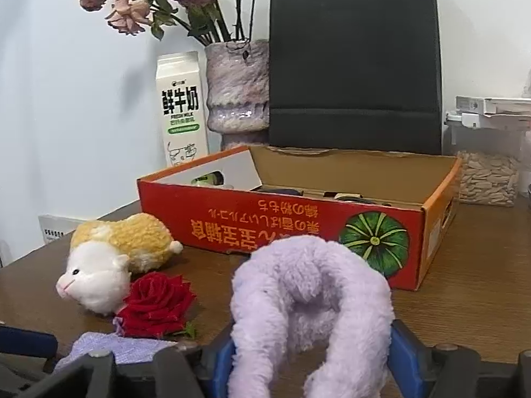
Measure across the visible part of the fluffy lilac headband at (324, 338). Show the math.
Actual span ≈ 4.9 cm
Opposite edges: (231, 334), (390, 342)
Span in pixels = √((390 − 231)² + (342 − 334)²) = 159 px
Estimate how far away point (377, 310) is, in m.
0.127
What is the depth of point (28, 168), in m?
1.060
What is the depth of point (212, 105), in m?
0.598
